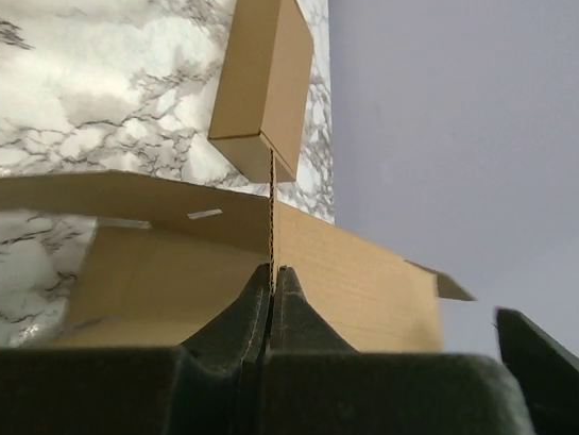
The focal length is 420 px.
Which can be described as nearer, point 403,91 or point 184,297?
point 184,297

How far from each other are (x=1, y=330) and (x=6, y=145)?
9.1 centimetres

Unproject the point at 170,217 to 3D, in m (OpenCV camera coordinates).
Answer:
(-0.068, 0.000, 0.240)

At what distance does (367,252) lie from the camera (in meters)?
0.245

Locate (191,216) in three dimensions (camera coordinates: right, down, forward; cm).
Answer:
(-5.3, 0.0, 22.8)

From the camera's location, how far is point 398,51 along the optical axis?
72.4cm

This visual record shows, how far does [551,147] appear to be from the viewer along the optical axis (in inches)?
25.12

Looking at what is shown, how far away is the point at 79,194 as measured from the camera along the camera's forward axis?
0.674 ft

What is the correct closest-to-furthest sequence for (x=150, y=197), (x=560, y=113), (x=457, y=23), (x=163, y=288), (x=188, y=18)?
(x=150, y=197), (x=163, y=288), (x=188, y=18), (x=560, y=113), (x=457, y=23)

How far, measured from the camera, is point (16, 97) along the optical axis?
21.3 cm

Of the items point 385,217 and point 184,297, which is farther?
point 385,217

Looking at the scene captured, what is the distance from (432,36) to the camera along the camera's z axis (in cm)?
70.2

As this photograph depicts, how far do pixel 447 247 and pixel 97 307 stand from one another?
59.8 centimetres

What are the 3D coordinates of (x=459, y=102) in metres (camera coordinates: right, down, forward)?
(0.283, -0.191, 0.689)

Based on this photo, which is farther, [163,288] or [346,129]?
[346,129]

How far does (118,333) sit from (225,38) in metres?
0.289

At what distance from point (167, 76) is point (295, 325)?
0.284 m

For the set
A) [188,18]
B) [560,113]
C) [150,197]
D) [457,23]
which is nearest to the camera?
[150,197]

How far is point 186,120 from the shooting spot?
344mm

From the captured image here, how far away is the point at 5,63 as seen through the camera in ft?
0.684

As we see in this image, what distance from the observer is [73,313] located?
0.240 meters

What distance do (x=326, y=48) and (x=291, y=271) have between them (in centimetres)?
64.8

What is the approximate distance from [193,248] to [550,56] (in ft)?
2.100
